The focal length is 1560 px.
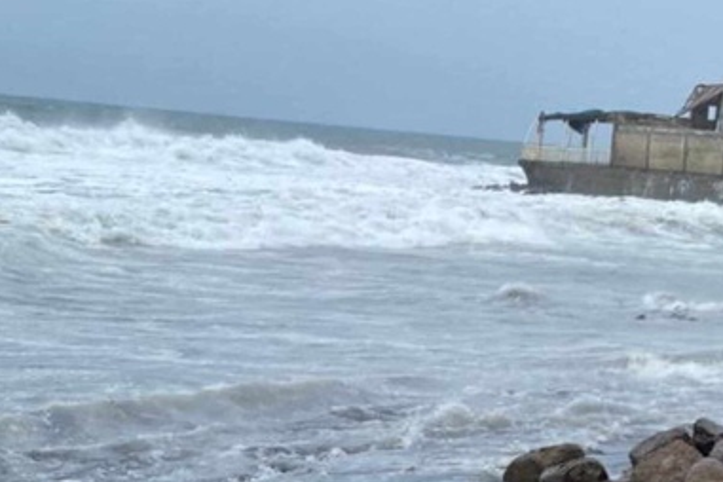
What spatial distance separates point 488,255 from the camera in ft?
107

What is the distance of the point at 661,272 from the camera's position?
31.9 meters

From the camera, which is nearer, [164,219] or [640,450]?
[640,450]

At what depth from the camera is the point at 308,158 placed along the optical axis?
7420cm

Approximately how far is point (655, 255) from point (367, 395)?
25.5m

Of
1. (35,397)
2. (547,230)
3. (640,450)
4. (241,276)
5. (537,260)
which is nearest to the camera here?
(640,450)

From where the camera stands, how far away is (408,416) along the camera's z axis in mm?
12033

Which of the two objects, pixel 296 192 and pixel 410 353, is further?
pixel 296 192

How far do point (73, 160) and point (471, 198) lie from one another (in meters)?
13.6

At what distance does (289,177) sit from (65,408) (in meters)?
47.3

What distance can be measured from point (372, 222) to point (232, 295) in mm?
14781

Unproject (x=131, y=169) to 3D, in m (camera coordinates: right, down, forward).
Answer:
(-7.40, -2.27, 52.27)

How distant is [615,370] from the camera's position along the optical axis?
1519 centimetres

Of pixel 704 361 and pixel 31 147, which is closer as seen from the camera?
pixel 704 361

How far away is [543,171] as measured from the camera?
2466 inches

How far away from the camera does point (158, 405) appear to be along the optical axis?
1167 centimetres

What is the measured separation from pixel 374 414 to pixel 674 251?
93.4 feet

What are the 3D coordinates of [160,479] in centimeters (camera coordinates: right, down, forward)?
(-121, 145, 958)

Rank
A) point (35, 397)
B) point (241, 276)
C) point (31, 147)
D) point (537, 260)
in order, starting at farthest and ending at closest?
point (31, 147)
point (537, 260)
point (241, 276)
point (35, 397)

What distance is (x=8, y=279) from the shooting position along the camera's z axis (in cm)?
2068

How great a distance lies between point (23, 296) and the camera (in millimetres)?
19039

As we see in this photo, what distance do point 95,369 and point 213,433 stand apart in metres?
2.72

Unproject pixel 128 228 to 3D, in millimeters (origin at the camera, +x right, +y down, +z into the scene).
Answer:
(-4262, -204, 29500)
